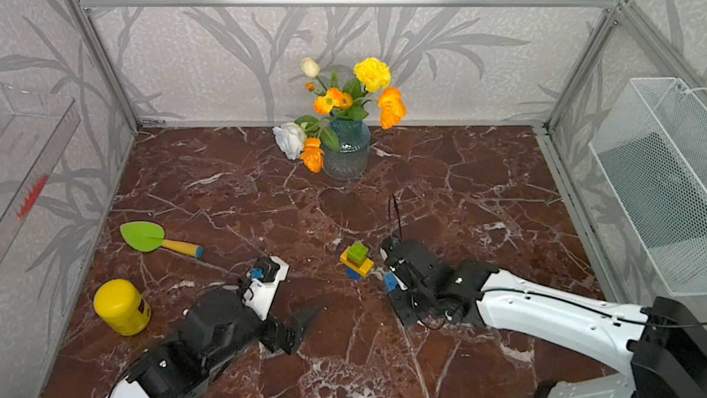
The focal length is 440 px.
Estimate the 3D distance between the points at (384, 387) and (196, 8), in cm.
88.7
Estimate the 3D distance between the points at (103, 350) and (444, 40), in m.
1.007
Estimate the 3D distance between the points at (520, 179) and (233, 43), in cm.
79.8
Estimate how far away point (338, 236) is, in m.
1.006
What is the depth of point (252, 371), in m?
0.823
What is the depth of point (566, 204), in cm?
107.3
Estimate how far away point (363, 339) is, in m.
0.861
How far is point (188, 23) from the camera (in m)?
1.035
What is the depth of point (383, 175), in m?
1.119
